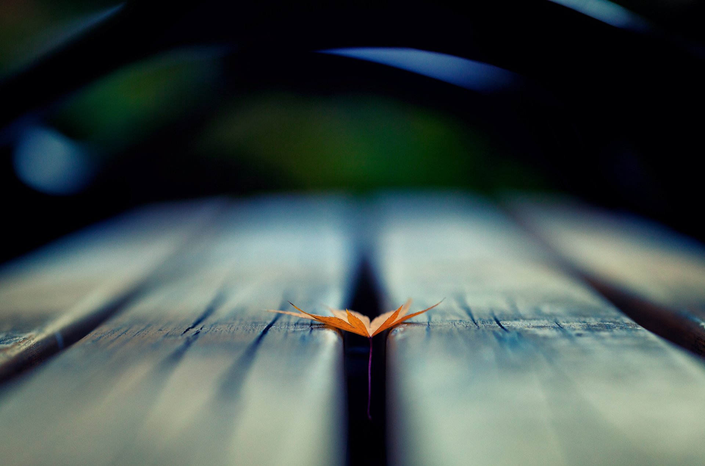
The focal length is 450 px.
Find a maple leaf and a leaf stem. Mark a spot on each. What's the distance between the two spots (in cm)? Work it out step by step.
Maple leaf: at (361, 328), depth: about 14.4 cm
Leaf stem: at (369, 379), depth: about 13.5 cm
Offset across the image: about 1.4 cm
Depth offset = 14.4 - 13.5 = 0.9 cm
Total distance = sqrt(offset across the image^2 + depth offset^2) = sqrt(1.4^2 + 0.9^2) = 1.7 cm
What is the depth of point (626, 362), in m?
0.132
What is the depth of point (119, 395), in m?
0.124
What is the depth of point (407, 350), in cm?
13.9
